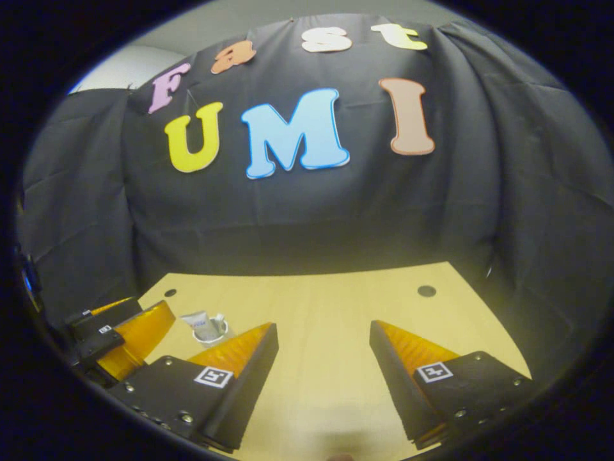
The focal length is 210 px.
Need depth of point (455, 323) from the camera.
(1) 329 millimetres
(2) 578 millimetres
1
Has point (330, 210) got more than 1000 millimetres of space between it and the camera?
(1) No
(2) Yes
1
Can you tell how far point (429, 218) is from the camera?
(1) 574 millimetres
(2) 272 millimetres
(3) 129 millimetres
1
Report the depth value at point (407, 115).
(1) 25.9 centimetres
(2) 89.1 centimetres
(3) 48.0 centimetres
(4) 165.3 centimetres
3
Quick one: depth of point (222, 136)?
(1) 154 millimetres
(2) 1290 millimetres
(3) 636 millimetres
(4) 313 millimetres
3
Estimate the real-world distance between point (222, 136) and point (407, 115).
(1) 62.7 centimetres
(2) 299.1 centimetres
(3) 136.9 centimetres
1
